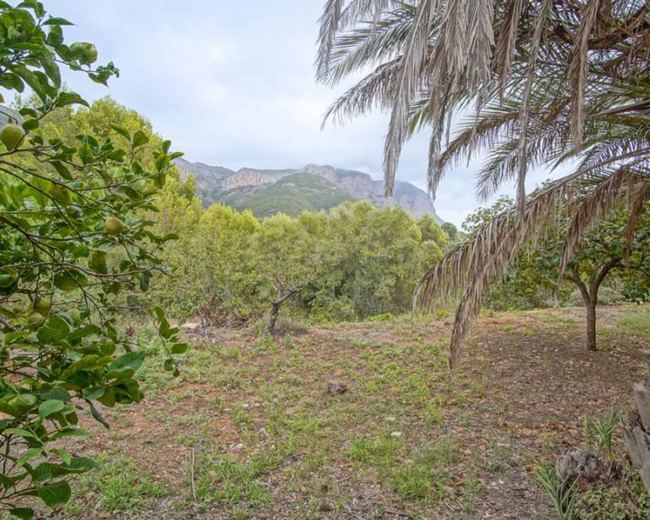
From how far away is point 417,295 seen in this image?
360 centimetres

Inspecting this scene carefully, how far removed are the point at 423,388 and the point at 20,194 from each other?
3.92 meters

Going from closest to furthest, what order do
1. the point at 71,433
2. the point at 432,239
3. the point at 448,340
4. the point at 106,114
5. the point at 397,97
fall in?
1. the point at 71,433
2. the point at 397,97
3. the point at 448,340
4. the point at 106,114
5. the point at 432,239

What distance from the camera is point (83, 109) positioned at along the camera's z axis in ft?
35.6

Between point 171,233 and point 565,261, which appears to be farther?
point 565,261

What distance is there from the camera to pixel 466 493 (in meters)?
2.35

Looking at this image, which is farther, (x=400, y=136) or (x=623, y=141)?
(x=623, y=141)

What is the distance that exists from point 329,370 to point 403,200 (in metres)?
56.7

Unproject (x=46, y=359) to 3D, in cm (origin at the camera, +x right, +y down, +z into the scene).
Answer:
(-63, 22, 82)

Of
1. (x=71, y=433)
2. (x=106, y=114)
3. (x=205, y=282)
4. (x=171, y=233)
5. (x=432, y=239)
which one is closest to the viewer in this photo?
(x=71, y=433)

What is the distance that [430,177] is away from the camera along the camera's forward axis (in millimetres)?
4034

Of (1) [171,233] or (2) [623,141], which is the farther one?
(2) [623,141]

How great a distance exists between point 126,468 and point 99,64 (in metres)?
2.85

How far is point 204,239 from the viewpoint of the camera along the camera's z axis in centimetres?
789

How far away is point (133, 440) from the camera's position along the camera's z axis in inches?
124

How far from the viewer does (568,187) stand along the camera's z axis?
10.5 feet

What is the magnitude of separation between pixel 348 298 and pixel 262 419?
1142cm

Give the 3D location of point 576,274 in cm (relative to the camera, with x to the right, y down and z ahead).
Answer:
(333, 19, 491)

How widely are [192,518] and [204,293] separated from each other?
5.45 meters

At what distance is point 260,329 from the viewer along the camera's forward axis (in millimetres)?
6509

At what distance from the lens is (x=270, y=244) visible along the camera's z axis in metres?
15.1

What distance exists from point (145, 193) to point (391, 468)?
8.18 feet

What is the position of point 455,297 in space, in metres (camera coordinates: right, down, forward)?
(1.24, 0.36, 3.51)
